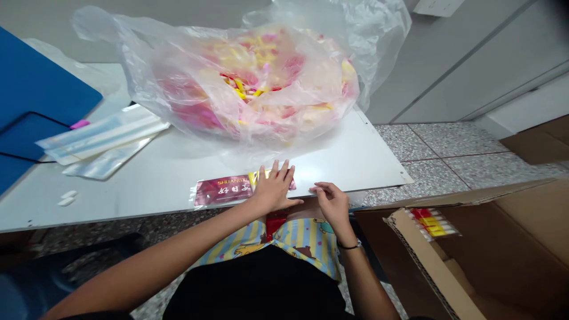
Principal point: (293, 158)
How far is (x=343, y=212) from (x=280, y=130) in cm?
27.9

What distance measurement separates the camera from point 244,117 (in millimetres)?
302

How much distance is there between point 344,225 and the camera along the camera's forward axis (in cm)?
26.8

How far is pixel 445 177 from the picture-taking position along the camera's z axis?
1.295 metres

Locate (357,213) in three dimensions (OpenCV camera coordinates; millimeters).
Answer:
(247, 279, 539)

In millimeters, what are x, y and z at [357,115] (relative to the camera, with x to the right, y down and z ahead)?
(255, -233, 558)

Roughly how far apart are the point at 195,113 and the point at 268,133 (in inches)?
6.86

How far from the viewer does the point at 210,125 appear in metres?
0.353

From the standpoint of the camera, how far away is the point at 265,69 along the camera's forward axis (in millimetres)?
434

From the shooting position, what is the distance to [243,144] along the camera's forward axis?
316 mm

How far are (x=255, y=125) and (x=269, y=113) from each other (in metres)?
0.062

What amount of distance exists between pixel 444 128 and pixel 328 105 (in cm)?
222.8

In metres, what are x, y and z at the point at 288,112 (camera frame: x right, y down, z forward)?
(-0.013, -0.164, 0.366)

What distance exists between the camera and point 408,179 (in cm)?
40.3

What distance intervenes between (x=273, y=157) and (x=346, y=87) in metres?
0.316

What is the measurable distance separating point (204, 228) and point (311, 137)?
332 mm

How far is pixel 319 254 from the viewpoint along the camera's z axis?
0.341 metres

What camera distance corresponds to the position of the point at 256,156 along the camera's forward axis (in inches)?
13.47
